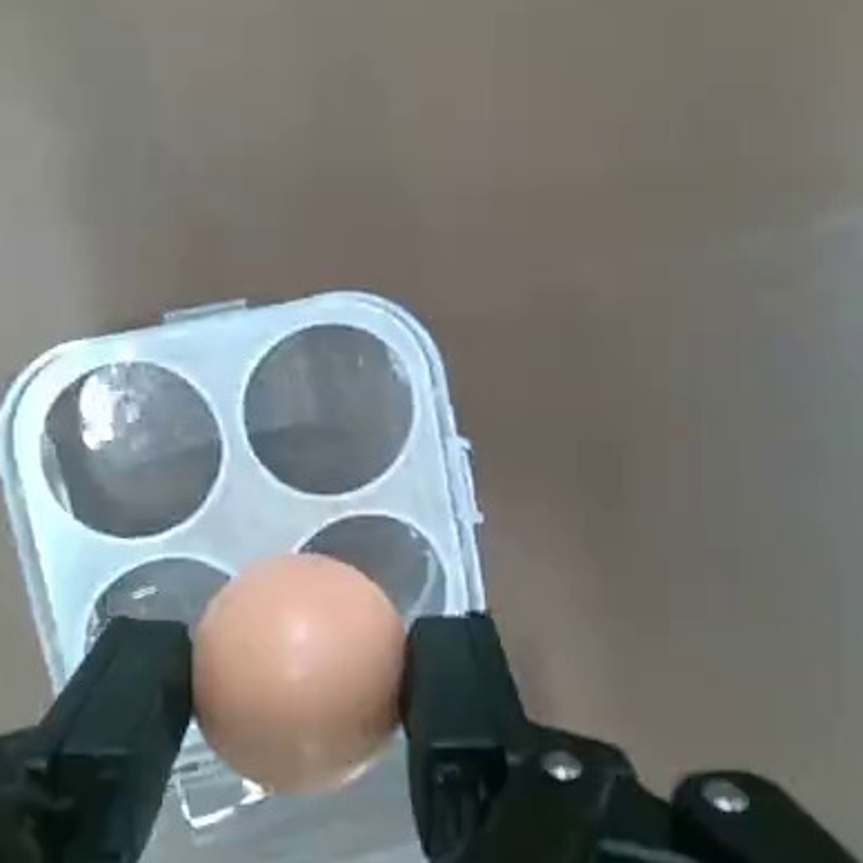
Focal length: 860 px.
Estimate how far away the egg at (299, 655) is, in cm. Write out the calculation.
True size ~ 3.4 cm
Edge pixels: (299, 554), (299, 792)
Size in the image = 792 - 554 = 238 px
Distance = focal length * true size / size in the image = 860 * 3.4 / 238 = 12.3 cm
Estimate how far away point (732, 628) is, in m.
0.255
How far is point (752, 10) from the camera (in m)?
0.244
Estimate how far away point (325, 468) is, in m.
0.214
